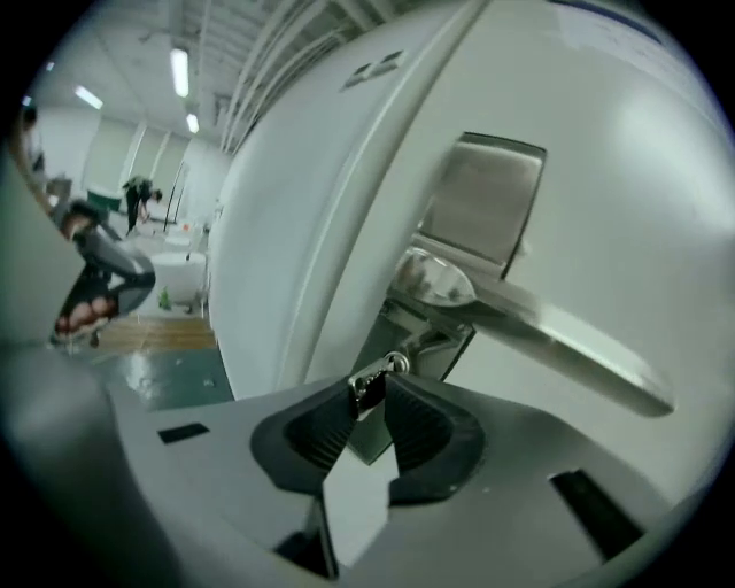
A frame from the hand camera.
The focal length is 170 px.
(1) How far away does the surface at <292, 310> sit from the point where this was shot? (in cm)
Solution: 30.7 centimeters
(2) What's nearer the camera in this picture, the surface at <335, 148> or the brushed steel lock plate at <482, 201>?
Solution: the brushed steel lock plate at <482, 201>
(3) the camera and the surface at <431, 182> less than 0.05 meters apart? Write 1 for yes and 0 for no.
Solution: 0
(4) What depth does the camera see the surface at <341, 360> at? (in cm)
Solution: 16.2 centimeters
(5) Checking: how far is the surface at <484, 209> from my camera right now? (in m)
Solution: 0.097 meters
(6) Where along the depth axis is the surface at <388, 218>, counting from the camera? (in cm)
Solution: 14.3 centimeters
